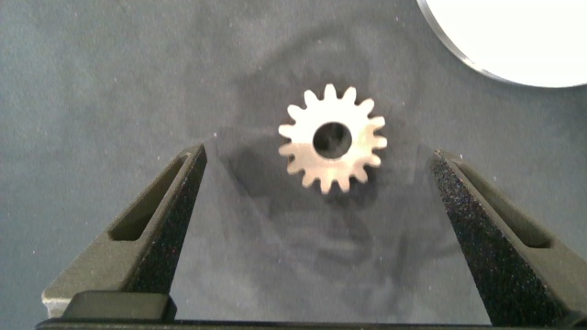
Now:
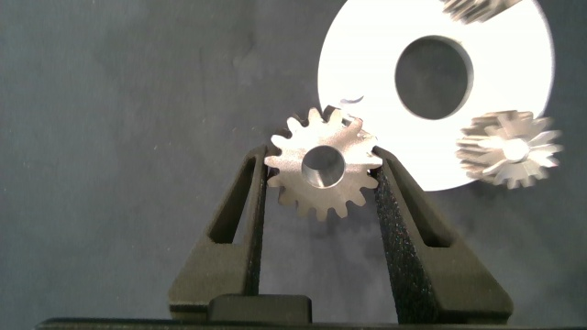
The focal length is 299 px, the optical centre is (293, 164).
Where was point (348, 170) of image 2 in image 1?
moved
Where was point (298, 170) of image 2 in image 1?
moved
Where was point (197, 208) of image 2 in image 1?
[201, 98]
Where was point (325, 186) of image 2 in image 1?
moved
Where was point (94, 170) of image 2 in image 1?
[42, 28]
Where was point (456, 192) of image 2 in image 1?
[572, 97]
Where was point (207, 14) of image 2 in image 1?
out of view
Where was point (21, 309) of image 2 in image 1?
out of view
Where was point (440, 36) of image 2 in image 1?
out of view
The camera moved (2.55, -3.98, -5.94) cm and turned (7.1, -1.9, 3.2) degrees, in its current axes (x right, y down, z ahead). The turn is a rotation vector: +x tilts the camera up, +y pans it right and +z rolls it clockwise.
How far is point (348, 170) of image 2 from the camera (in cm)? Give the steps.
In image 1: it moved, so can't triangulate
Estimated depth ≈ 10.6 cm
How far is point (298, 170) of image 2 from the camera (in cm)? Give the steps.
In image 1: it moved, so can't triangulate
Estimated depth ≈ 10.6 cm
